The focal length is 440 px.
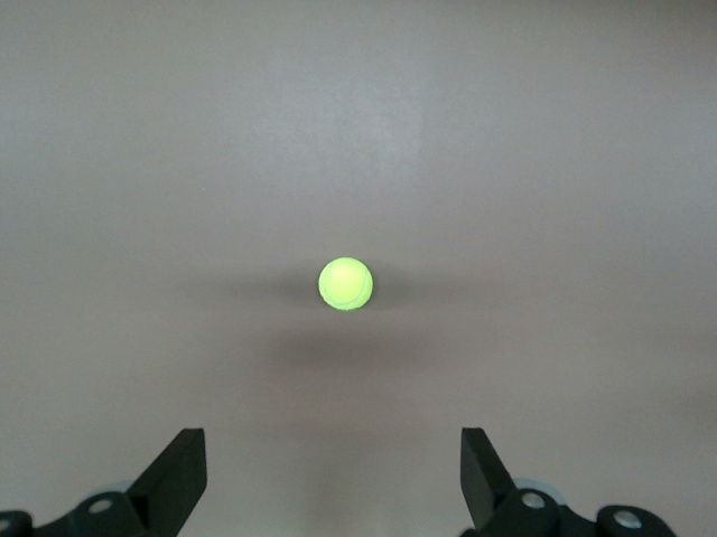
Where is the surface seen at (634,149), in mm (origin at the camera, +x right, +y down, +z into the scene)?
(311, -142, 491)

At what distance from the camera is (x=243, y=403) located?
0.55 meters

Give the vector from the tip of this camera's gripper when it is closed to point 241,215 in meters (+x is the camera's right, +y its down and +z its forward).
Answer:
(-0.129, -0.129, 0.338)

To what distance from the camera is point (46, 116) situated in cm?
47.4

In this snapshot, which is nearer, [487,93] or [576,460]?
[487,93]

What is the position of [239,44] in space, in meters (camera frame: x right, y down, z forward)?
(-0.132, -0.246, 0.462)

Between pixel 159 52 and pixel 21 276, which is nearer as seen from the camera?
pixel 159 52

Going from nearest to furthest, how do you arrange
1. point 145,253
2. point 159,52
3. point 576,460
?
point 159,52
point 145,253
point 576,460

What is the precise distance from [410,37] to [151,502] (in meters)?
0.48

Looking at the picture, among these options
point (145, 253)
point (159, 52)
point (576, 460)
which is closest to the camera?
point (159, 52)

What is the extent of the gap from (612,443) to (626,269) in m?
0.24

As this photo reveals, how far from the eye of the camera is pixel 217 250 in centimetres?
51.1

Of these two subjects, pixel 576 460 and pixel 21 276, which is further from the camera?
pixel 576 460

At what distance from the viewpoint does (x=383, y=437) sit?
566 millimetres

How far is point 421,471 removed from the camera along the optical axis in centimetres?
57.6

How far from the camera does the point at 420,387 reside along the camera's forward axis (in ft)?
1.81

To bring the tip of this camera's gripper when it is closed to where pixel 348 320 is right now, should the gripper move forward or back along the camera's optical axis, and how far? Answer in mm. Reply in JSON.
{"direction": "forward", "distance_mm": 369}

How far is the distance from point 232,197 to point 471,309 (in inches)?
12.31

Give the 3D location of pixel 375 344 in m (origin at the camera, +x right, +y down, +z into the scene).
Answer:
(0.017, 0.088, 0.540)

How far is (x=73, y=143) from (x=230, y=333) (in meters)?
0.28

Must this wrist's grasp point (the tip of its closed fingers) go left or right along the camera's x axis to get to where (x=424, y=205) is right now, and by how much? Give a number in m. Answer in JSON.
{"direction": "right", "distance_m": 0.082}

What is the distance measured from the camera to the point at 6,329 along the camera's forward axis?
20.68 inches

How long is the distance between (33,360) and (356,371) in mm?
403

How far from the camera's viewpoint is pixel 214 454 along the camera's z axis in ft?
1.86

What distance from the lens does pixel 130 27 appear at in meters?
0.46

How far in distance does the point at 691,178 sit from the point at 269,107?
49.0 cm

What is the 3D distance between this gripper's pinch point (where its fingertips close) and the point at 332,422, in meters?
0.42
